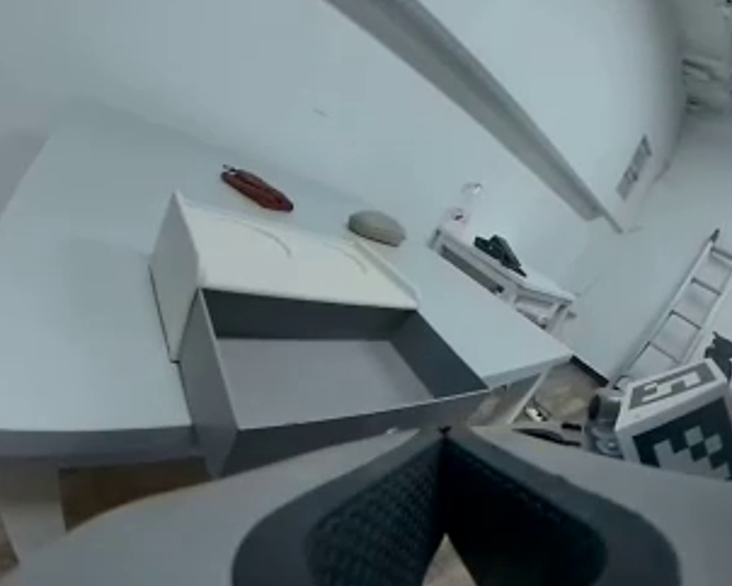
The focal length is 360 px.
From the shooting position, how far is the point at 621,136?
81.53 inches

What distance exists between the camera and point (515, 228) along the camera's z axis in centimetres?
222.5

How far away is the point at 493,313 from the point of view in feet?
2.594

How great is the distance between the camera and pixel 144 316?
0.288 m

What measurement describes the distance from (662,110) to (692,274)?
153.9cm

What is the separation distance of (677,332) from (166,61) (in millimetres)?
3970

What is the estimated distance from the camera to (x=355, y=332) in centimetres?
38.6

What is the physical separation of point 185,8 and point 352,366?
1.114 m

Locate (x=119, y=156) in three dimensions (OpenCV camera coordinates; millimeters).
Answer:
(-443, -227, 589)

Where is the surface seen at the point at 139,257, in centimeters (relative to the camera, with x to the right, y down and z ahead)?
(-22.8, -3.1, 35.4)

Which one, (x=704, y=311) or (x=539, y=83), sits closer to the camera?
(x=539, y=83)

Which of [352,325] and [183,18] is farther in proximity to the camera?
[183,18]

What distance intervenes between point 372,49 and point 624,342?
11.224 feet

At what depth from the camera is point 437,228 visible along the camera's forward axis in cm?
186.9

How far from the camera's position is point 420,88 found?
135.7cm

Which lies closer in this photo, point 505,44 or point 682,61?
point 505,44

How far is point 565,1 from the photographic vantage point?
1.222 meters

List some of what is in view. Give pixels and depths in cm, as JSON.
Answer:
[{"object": "drawer", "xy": [321, 357], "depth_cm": 34.7}]
